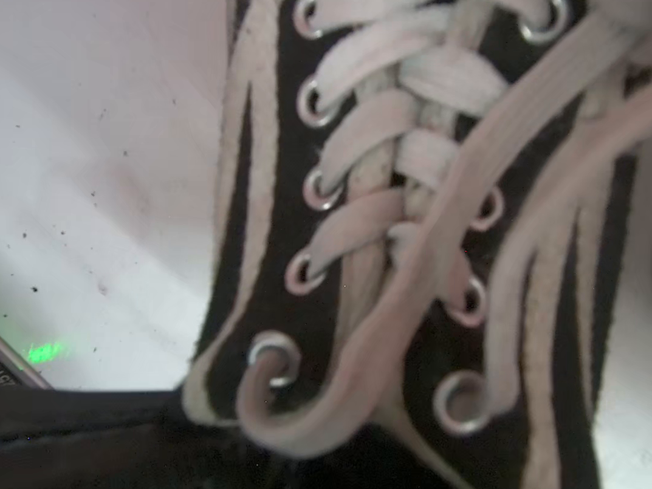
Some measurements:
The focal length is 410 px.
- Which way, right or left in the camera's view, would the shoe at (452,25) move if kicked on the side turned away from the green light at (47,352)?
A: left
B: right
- A
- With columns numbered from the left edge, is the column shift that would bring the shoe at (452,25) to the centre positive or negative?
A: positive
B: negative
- B
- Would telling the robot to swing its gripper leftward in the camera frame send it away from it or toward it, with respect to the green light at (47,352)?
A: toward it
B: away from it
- A
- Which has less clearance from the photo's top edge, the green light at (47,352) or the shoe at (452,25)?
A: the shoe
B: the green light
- A
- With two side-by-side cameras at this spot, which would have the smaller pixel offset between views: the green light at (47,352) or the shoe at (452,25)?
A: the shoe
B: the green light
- B
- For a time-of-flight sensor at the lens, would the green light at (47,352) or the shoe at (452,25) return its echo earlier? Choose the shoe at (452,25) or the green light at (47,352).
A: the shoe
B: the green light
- A
